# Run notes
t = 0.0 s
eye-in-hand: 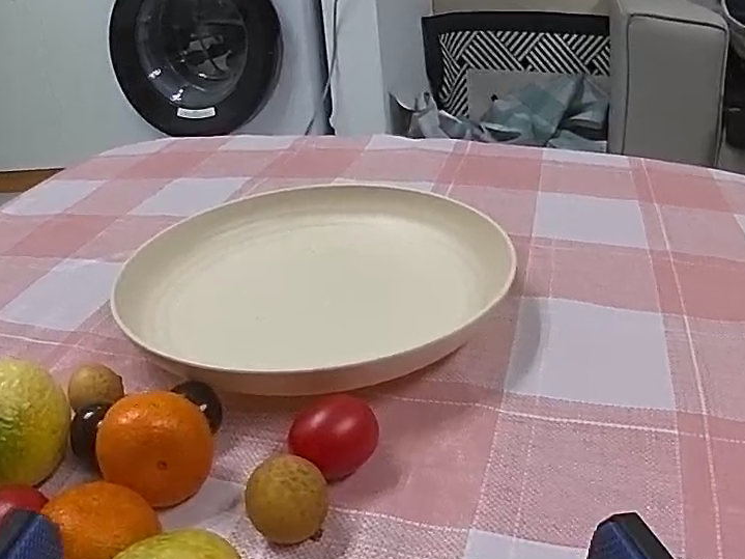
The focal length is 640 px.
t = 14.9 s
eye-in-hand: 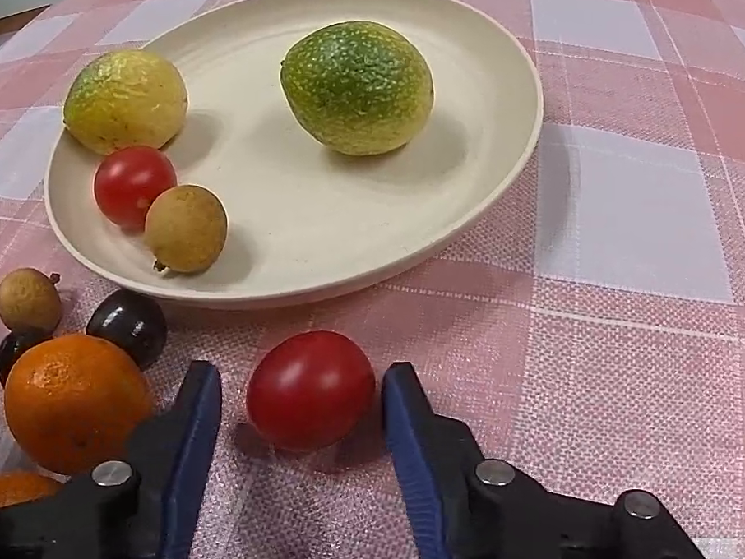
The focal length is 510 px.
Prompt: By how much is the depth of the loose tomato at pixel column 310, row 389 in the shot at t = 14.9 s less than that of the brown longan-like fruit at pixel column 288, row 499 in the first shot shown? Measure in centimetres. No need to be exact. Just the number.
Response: 8

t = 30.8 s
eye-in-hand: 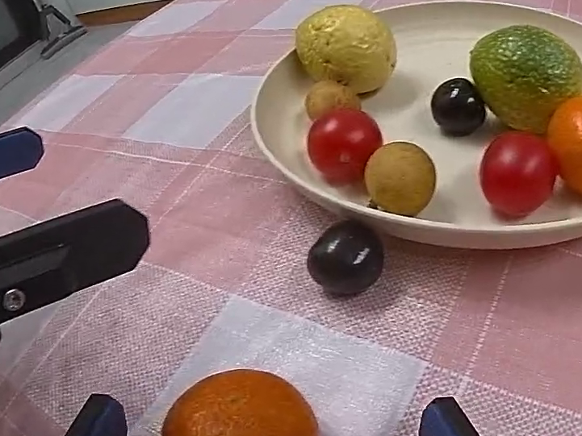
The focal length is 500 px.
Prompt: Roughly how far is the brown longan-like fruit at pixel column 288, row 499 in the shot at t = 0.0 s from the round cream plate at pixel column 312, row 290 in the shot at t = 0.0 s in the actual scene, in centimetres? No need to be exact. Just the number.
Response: 16

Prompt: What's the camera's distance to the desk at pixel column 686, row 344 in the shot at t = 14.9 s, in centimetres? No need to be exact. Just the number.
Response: 11

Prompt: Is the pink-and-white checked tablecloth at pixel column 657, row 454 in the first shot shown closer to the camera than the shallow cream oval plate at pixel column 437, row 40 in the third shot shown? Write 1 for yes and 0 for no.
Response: 1

